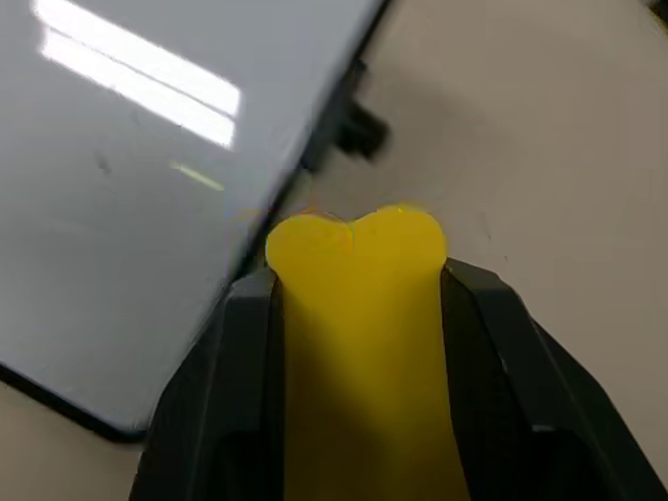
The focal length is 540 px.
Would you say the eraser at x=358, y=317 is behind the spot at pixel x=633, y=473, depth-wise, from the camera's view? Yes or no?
Yes.

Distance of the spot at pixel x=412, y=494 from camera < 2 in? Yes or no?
No.

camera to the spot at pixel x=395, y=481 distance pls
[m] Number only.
0.09

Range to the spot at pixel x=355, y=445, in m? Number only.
0.09

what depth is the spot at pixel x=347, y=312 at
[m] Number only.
0.09

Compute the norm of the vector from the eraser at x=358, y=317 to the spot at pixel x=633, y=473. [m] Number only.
0.04

